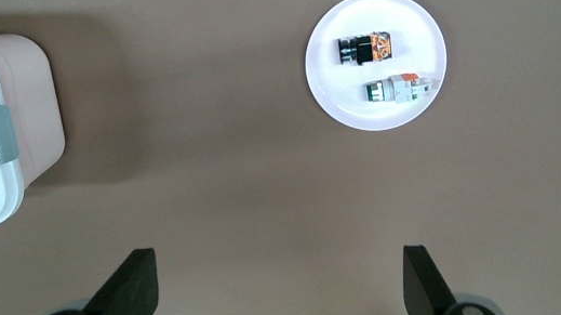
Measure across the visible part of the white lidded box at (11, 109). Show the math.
True size ≈ 22.9 cm
Opposite edges: (11, 35), (11, 214)
Size in the image = 214 - 35 = 179 px
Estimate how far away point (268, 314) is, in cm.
68.7
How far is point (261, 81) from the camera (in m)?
0.58
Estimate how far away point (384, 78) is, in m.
0.57
